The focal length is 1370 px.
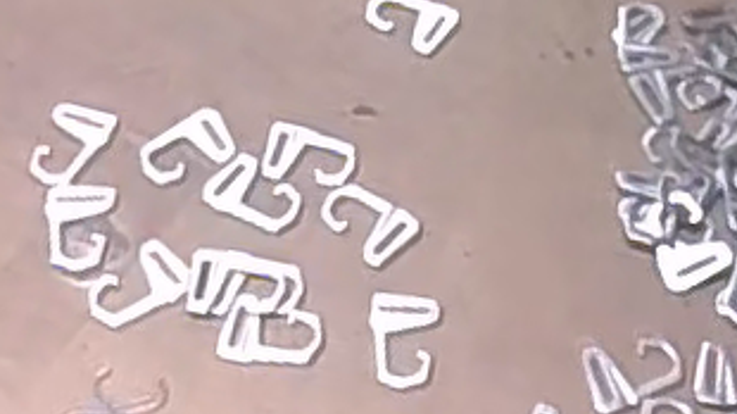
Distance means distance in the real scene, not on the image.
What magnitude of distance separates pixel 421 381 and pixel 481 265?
63mm

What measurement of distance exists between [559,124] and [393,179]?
0.277ft

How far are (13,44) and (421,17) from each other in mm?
201

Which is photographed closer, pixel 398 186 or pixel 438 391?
pixel 438 391

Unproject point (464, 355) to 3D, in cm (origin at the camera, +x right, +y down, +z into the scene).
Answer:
(4.1, 6.3, 58.0)

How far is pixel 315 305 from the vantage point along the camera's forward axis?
0.60 meters

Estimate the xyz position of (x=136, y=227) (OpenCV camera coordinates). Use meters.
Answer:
(-0.103, 0.009, 0.620)

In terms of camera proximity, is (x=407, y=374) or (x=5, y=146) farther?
(x=5, y=146)

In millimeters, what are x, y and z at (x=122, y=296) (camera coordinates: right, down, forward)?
(-106, 38, 600)

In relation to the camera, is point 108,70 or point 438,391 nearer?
point 438,391

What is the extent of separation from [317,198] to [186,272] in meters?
0.07

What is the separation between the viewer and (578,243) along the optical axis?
60.8 centimetres

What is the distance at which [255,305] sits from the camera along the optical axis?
23.44 inches

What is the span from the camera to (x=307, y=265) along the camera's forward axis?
608mm

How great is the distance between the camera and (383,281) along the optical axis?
601 millimetres

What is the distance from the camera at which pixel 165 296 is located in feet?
1.97

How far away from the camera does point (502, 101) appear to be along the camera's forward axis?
0.65 meters

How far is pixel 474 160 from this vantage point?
2.083 ft

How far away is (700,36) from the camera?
2.194ft

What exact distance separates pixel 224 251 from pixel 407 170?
9.3cm

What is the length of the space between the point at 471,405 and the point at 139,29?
0.26 m
